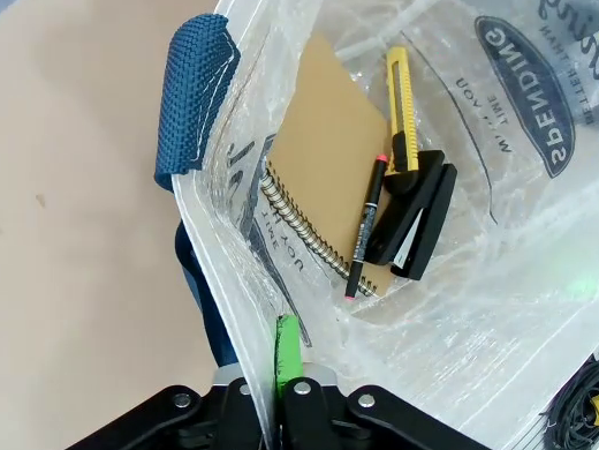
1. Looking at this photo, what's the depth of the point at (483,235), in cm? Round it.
Roughly 41 cm.
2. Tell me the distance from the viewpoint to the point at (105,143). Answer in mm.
Its depth is about 339 mm.
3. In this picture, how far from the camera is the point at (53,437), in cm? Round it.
Somewhere near 34 cm.
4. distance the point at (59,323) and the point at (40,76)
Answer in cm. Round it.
Close to 23 cm.
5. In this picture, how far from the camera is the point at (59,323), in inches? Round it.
Depth: 13 in.
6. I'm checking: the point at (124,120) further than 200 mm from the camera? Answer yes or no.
Yes.
